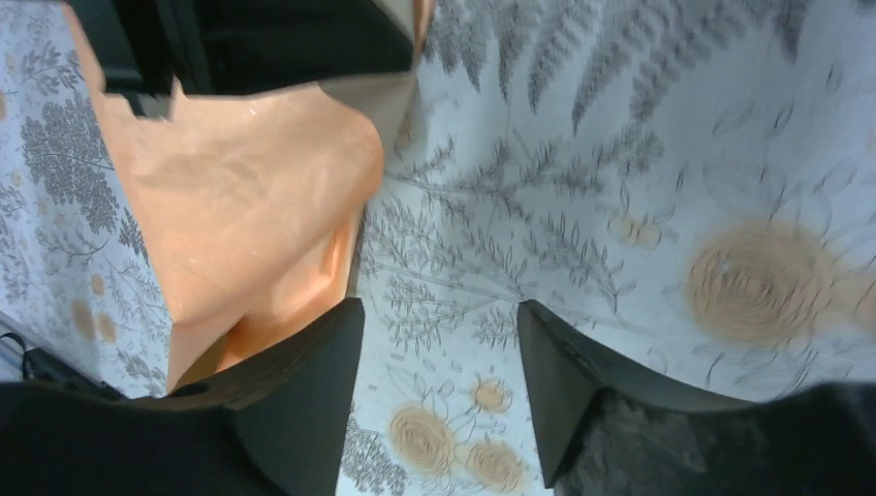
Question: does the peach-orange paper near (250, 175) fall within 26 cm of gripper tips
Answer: Yep

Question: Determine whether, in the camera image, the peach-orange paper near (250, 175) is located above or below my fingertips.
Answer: Above

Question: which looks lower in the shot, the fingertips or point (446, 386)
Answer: Point (446, 386)

